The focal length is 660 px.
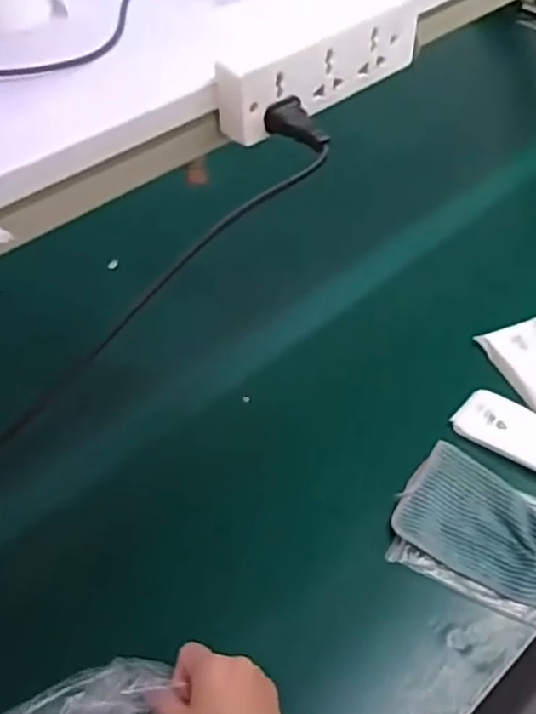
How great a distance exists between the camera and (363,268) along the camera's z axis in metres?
1.03

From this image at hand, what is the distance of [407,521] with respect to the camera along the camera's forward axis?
2.395 ft

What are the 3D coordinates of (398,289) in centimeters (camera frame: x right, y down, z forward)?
(20.9, -10.4, 104.4)

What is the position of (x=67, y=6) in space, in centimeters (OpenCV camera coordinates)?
(-14.5, -25.4, 49.8)

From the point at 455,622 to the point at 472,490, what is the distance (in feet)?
0.50

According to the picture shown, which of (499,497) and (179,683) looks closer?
(179,683)

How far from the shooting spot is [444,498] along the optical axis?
2.433 feet

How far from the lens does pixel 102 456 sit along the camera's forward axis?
82.8 centimetres

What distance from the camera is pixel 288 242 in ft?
3.09

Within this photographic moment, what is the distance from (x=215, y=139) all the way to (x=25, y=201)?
140 mm

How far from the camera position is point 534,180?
4.100ft

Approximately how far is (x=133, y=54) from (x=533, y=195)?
0.94m

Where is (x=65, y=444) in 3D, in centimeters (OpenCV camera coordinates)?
(-24.4, 10.8, 79.6)

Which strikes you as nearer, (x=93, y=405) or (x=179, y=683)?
(x=179, y=683)

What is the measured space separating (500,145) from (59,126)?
145.5cm

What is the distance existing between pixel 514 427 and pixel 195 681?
0.52 meters

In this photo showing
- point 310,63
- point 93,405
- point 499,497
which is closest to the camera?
point 310,63

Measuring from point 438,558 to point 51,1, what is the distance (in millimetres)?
629

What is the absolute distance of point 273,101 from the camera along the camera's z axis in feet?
1.44

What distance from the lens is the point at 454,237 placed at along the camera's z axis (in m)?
1.15

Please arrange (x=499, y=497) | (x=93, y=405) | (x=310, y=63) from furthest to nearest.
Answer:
(x=93, y=405) → (x=499, y=497) → (x=310, y=63)

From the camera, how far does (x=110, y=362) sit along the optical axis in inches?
32.25
